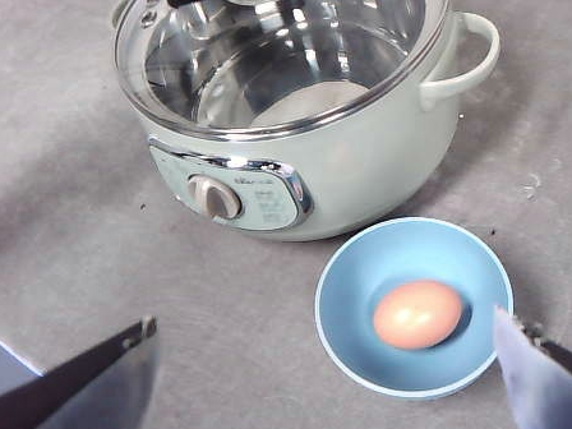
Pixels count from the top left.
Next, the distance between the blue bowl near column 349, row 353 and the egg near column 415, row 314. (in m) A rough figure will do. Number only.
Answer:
0.05
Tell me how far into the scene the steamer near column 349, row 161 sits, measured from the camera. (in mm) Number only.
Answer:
363
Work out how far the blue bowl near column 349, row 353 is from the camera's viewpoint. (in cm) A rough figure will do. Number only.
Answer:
36
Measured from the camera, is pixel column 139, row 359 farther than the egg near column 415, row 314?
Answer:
No.
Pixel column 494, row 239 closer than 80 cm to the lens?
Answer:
Yes.
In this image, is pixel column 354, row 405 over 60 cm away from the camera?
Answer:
No.
